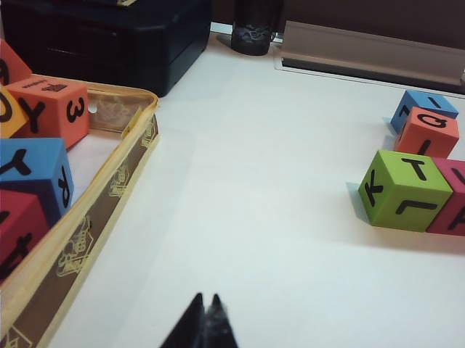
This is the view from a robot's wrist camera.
Input: Measured only along the gripper's pointing direction, how far away from the fingertips is the red block at (x=23, y=224)?
Output: 90 mm.
Input: side-to-side offset of the orange block at (x=429, y=133) from fingertips
Output: 213 mm right.
Input: What distance lies between the orange-red block at (x=15, y=70) and the tips of the gripper?
Output: 338 mm.
Input: In this picture, the red block at (x=23, y=224) is left of the gripper or right?
Output: Left.
Input: Tell me the sideways offset of the blue block at (x=34, y=164) relative to the end effector.
Output: 130 mm left.
Input: How much further along its pointing direction must the tool tip go to reach the level of the orange block at (x=429, y=133)?
Output: 275 mm.
